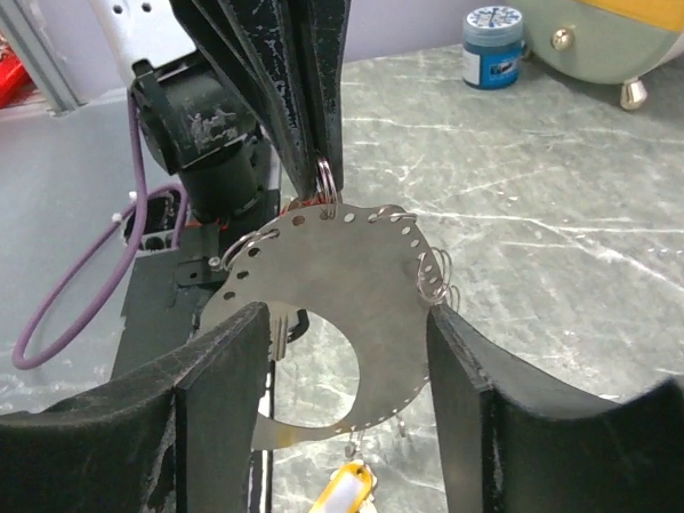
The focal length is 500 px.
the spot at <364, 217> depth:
17 centimetres.
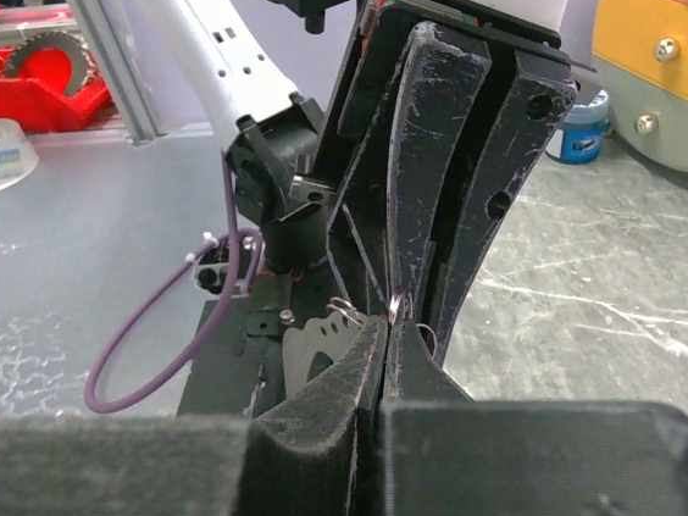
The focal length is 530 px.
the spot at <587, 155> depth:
57 centimetres.
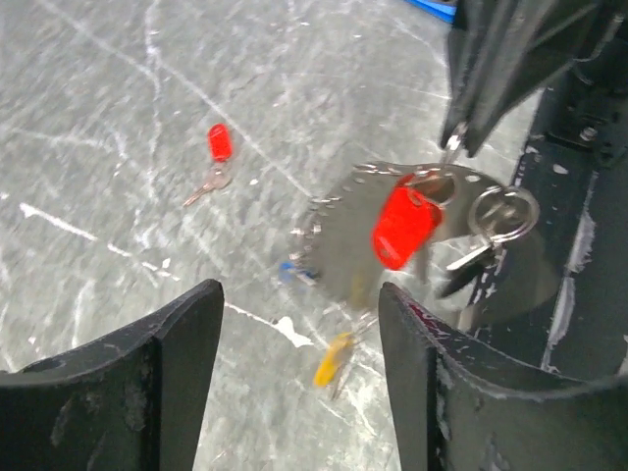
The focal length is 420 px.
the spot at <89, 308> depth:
37 centimetres.
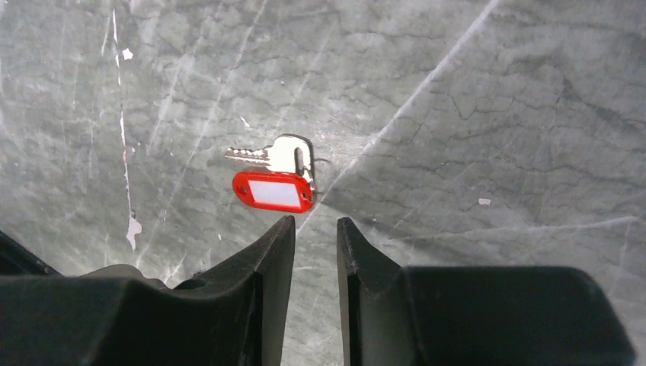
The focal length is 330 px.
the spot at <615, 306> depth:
12 centimetres.
